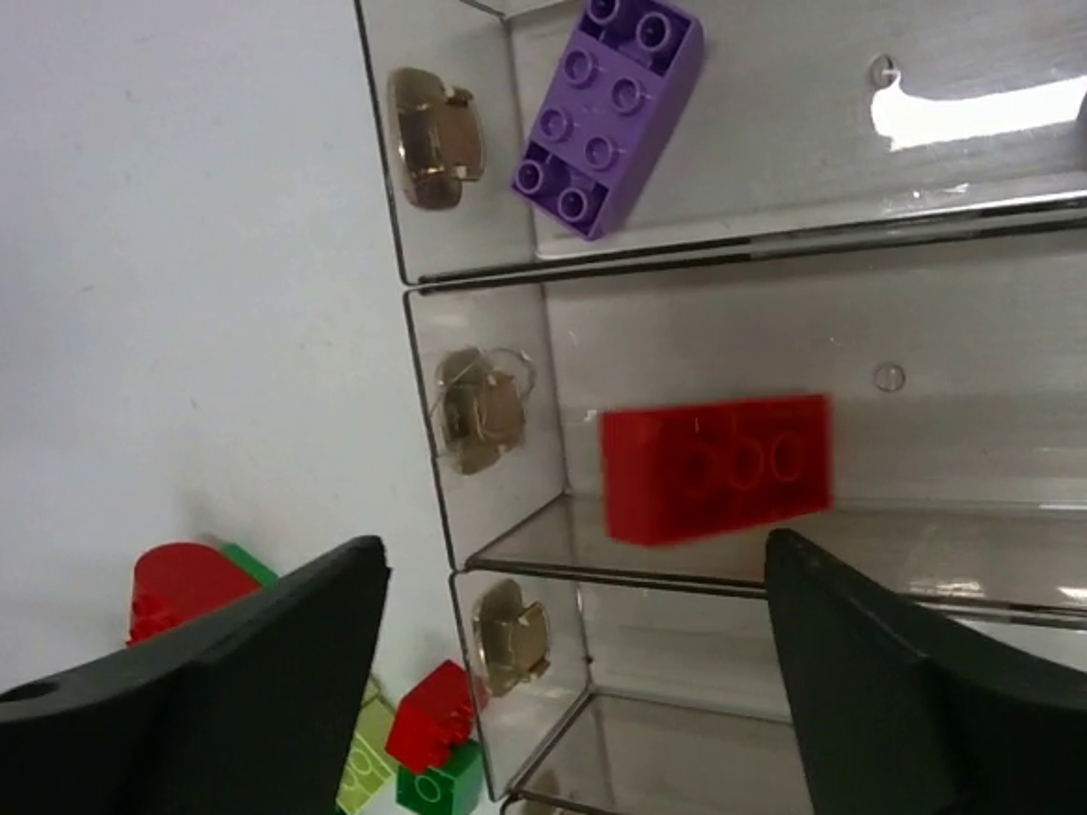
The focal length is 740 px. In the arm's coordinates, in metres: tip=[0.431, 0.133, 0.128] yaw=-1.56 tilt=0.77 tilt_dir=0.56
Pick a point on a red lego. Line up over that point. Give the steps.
Red lego: at (694, 470)
Spot straight below the gripper: (625, 513)
Gap right in the picture ≈ 0.013 m
Gap up in the picture ≈ 0.010 m
Picture right, in the arm's axes = (cos(yaw), sin(yaw)) = (cos(-1.56), sin(-1.56)) = (0.011, -1.000)
Picture up, in the arm's axes = (-sin(yaw), cos(yaw)) = (1.000, 0.011)
Move = gap right × picture right + gap up × picture up = 0.013 × (0.011, -1.000) + 0.010 × (1.000, 0.011) = (0.010, -0.013) m
Goal = tip + move = (0.431, 0.133) + (0.010, -0.013) = (0.441, 0.120) m
Distance to move = √(0.010² + (-0.013)²) = 0.016 m
Lined up before the move (within 0.02 m)? 0.016 < 0.02, so yes
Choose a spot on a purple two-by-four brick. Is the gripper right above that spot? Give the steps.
Purple two-by-four brick: at (623, 82)
Spot straight below the gripper: (625, 513)
Gap right in the picture ≈ -0.021 m
Gap up in the picture ≈ 0.103 m
Picture right, in the arm's axes = (cos(yaw), sin(yaw)) = (cos(-1.56), sin(-1.56)) = (0.011, -1.000)
Picture up, in the arm's axes = (-sin(yaw), cos(yaw)) = (1.000, 0.011)
Move = gap right × picture right + gap up × picture up = -0.021 × (0.011, -1.000) + 0.103 × (1.000, 0.011) = (0.103, 0.022) m
Goal = tip + move = (0.431, 0.133) + (0.103, 0.022) = (0.534, 0.155) m
Distance to move = √(0.103² + 0.022²) = 0.105 m
Lined up (within 0.02 m)? 0.105 ≥ 0.02, so no
